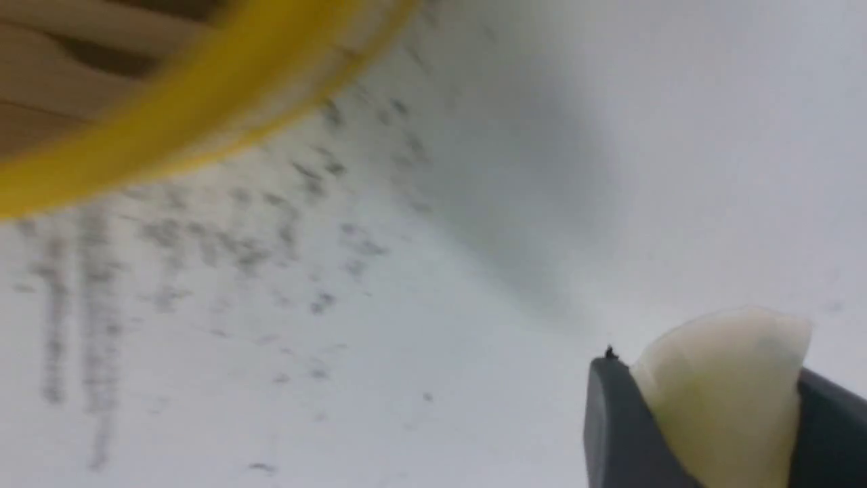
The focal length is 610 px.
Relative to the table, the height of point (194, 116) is 6 cm.
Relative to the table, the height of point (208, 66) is 6 cm.
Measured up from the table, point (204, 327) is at 0 cm.
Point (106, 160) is 6 cm above the table.
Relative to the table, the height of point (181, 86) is 6 cm.
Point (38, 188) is 5 cm above the table.
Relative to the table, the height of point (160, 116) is 6 cm.
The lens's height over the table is 15 cm.
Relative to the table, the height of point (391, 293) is 0 cm.
